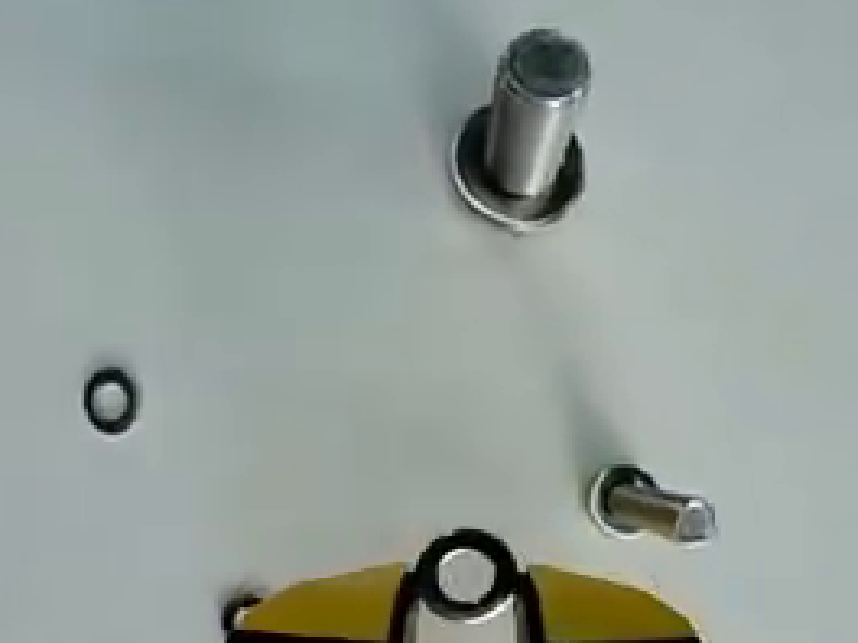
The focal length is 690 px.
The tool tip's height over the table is 52 mm.
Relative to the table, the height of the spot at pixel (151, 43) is 0 mm.
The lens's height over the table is 189 mm.
